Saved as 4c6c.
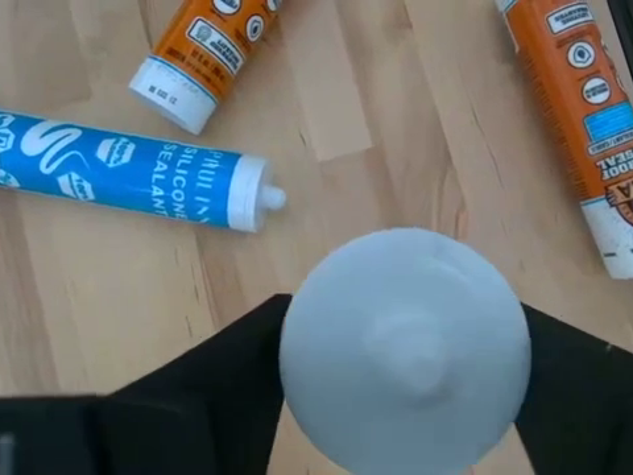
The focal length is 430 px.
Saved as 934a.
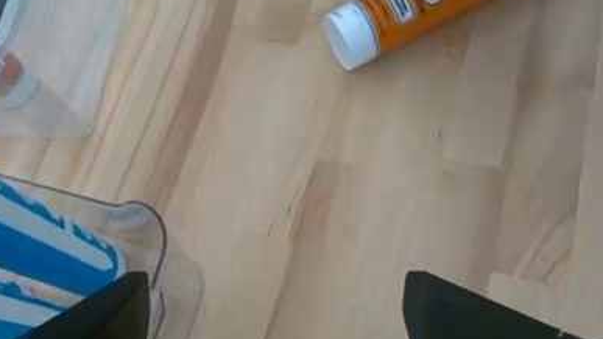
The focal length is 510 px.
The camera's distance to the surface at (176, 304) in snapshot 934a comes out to 0.380 m.
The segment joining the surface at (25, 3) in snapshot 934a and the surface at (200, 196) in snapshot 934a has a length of 0.192 m.
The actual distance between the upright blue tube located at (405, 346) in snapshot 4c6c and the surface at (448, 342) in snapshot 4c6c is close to 0.008 m.
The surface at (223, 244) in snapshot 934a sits 0.396 m from the camera.
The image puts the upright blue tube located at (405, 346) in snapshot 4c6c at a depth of 0.074 m.
